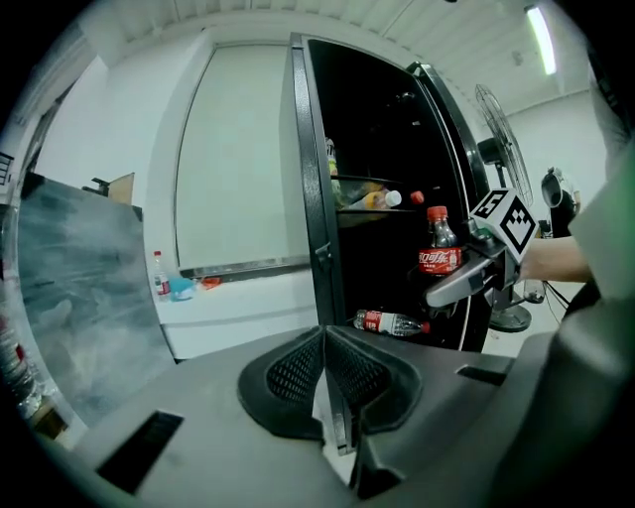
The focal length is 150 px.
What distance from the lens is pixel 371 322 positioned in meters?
0.42

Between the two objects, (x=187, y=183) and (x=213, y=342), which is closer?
(x=213, y=342)

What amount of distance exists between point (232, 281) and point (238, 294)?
0.761ft

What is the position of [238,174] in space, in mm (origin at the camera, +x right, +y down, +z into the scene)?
(-441, -433, 702)

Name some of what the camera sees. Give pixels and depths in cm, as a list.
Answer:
- cola bottle (441, 249): 17.5 cm

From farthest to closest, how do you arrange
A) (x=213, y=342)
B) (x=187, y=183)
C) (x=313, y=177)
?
(x=187, y=183)
(x=213, y=342)
(x=313, y=177)

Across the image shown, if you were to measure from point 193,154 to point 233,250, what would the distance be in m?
0.62

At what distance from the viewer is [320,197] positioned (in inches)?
6.44

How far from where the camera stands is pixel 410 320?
0.37 meters

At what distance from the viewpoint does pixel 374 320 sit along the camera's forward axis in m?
0.41

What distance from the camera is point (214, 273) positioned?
74.3 centimetres

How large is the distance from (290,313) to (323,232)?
0.56 m

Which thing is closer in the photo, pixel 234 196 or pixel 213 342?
pixel 213 342

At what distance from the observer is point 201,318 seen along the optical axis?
19.96 inches

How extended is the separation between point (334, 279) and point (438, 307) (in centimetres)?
14.2

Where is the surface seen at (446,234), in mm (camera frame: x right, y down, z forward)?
(185, -28, 179)

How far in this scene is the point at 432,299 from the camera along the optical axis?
162 millimetres

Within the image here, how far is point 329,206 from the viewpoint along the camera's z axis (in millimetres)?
165
